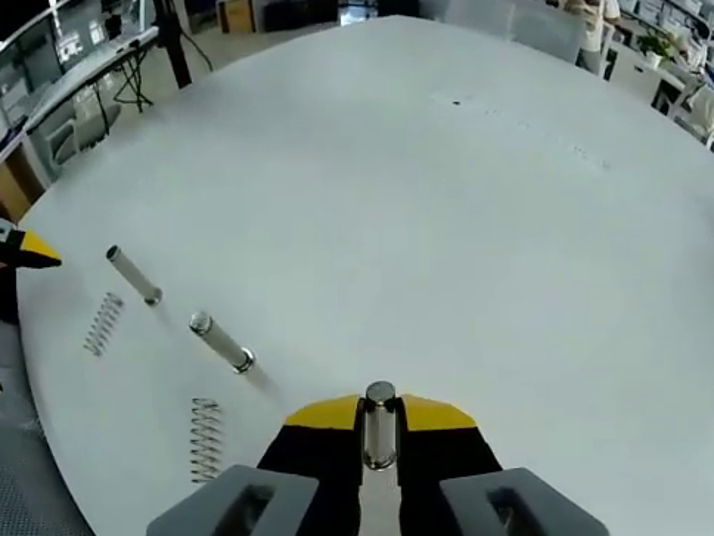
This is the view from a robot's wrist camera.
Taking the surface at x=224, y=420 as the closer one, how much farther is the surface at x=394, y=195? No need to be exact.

About 10 cm

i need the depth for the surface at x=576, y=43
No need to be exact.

About 57 cm

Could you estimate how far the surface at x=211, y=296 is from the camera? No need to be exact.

About 21 cm

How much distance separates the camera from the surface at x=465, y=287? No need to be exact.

About 20 cm

